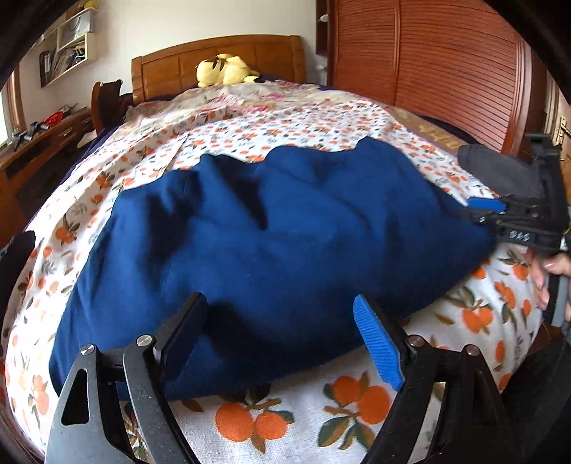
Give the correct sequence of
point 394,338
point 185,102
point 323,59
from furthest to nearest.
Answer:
point 323,59
point 185,102
point 394,338

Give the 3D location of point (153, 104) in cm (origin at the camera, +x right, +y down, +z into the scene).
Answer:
(-80.8, -87.3, 104.3)

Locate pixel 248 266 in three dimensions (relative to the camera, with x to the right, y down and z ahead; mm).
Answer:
(-21, 17, 142)

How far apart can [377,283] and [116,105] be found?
1569 millimetres

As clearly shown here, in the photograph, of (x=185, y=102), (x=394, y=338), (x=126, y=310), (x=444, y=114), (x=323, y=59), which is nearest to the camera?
(x=394, y=338)

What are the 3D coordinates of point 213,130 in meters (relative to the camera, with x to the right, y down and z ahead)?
(-0.184, -0.306, 0.538)

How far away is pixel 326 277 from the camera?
13.2cm

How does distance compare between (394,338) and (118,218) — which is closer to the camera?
(394,338)

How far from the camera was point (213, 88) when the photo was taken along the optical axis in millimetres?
1106

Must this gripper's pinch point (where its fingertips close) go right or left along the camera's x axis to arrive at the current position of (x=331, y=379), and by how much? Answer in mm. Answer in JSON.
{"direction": "right", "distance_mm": 32}

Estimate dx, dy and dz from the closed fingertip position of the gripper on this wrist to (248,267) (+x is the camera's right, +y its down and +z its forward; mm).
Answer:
(-20, -17, 11)

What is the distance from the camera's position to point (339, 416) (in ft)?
0.31

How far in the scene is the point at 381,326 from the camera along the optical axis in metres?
0.08

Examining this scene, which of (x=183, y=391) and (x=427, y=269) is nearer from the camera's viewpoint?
(x=183, y=391)

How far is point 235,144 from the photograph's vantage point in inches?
17.53

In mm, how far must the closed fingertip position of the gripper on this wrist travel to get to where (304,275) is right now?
20

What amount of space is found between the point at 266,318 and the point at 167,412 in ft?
0.26

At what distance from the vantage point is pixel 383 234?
0.15m

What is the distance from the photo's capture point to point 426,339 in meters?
0.12

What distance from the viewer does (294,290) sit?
0.414 feet

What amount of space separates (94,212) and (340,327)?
396mm

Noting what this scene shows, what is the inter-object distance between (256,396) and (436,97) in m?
1.09

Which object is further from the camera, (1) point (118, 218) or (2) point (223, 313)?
(1) point (118, 218)

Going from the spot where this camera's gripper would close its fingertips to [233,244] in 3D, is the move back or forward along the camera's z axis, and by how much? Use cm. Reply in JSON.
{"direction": "forward", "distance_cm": 3.2}

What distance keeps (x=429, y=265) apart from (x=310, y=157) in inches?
8.17

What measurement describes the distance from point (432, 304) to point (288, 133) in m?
0.47

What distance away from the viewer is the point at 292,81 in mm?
1433
